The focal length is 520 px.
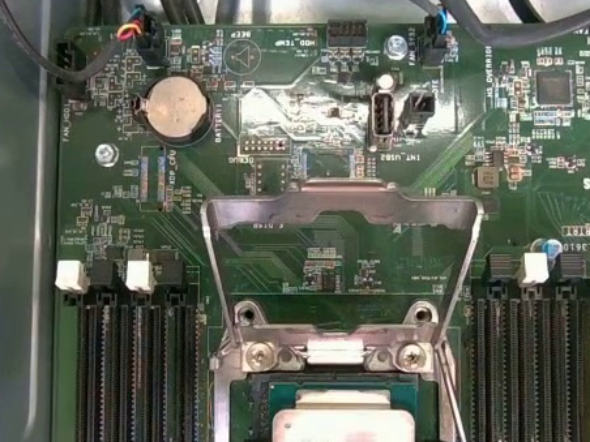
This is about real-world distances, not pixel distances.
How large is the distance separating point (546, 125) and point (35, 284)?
170 mm

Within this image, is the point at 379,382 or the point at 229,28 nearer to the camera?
the point at 379,382

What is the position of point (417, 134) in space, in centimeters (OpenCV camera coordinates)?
(4.0, -2.8, 17.0)

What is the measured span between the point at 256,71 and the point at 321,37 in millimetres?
24

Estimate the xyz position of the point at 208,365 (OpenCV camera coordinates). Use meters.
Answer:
(-0.027, 0.046, 0.161)

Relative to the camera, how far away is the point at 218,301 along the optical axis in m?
0.17

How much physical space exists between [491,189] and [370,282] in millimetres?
49

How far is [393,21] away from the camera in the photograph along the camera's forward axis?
18.7 centimetres

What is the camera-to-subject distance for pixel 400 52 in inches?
6.77

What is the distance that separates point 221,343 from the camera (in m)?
0.16

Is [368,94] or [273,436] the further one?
[368,94]

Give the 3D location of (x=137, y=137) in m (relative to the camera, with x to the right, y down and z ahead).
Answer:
(-0.051, -0.027, 0.174)

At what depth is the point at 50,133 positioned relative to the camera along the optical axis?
0.17m

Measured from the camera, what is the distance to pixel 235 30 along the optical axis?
177 mm

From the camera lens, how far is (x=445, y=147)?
0.17 metres

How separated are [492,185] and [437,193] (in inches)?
0.68

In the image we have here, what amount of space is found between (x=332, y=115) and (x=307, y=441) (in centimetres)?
10.3

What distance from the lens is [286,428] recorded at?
152 millimetres

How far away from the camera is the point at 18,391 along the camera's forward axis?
0.495ft

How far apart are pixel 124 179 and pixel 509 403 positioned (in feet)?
0.47
